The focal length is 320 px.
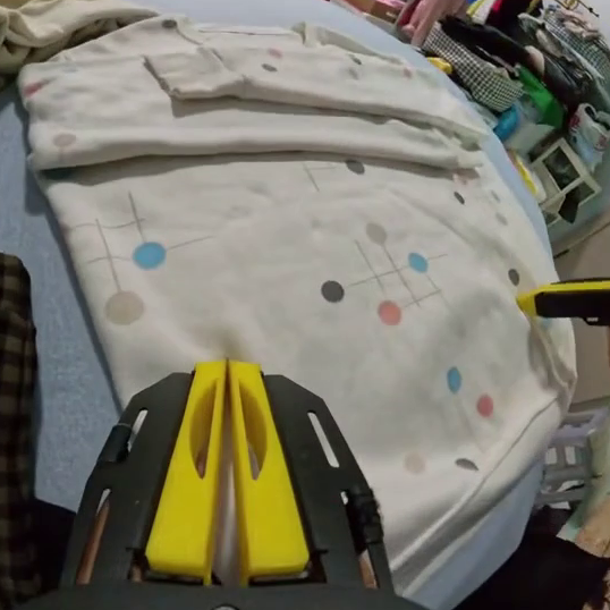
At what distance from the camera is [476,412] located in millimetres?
245

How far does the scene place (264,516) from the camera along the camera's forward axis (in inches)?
2.46

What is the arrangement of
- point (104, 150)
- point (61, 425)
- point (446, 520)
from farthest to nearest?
point (104, 150), point (446, 520), point (61, 425)

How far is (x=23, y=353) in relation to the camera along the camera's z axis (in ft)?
0.389

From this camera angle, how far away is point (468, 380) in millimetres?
253

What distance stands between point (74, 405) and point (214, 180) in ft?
0.620

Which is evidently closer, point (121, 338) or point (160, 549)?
point (160, 549)

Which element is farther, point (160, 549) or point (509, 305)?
point (509, 305)

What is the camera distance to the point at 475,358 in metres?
0.265

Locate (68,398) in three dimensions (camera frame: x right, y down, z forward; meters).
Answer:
(-0.132, 0.049, 0.141)

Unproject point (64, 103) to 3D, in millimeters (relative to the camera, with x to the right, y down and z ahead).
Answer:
(-181, -182, 193)

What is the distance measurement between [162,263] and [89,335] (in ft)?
0.213

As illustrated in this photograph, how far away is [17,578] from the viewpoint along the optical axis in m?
0.068

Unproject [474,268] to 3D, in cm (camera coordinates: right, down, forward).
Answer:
(17.4, -4.3, 31.6)

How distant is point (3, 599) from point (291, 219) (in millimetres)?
301

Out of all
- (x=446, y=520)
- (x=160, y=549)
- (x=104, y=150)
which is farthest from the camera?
(x=104, y=150)

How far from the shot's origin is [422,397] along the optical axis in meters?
0.225

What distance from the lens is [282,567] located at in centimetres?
5.2

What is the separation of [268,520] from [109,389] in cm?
13.8

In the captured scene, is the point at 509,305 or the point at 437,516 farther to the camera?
the point at 509,305

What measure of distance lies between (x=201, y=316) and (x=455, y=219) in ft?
0.960

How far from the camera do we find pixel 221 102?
276mm
